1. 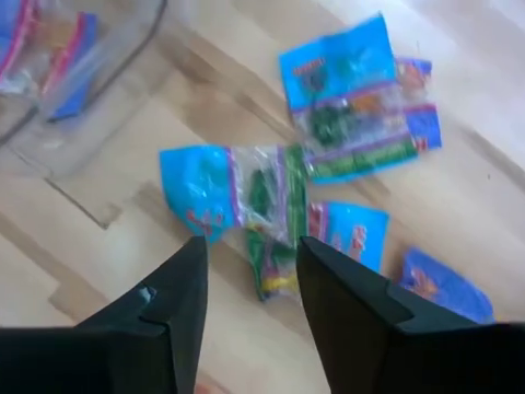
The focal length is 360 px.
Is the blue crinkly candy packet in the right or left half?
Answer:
right
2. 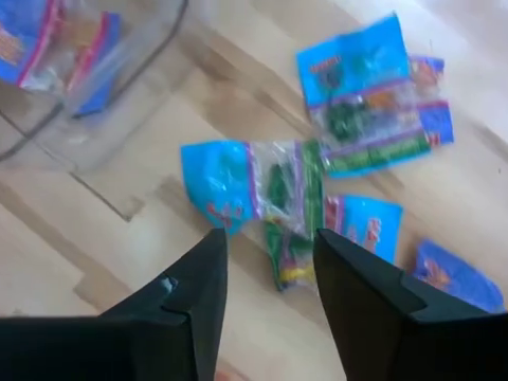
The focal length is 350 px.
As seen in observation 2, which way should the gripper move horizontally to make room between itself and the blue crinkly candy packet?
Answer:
left
